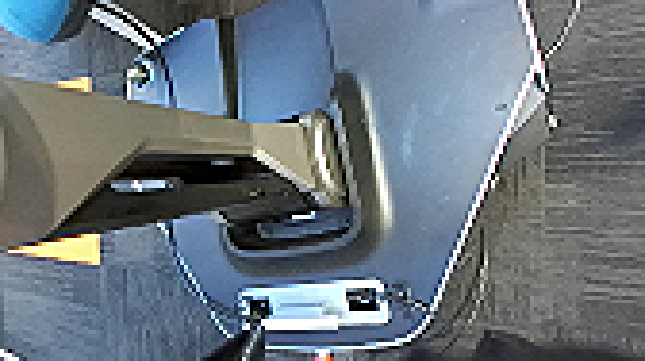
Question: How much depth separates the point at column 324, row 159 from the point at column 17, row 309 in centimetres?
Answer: approximately 105.9 cm

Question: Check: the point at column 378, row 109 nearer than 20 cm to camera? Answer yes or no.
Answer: no

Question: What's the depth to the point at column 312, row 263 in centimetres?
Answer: approximately 46.8 cm

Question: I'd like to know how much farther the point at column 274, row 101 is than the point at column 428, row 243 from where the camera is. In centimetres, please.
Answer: approximately 13.8 cm

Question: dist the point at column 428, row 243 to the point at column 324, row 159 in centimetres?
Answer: approximately 16.3 cm

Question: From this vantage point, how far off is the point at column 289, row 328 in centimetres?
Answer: approximately 44.5 cm

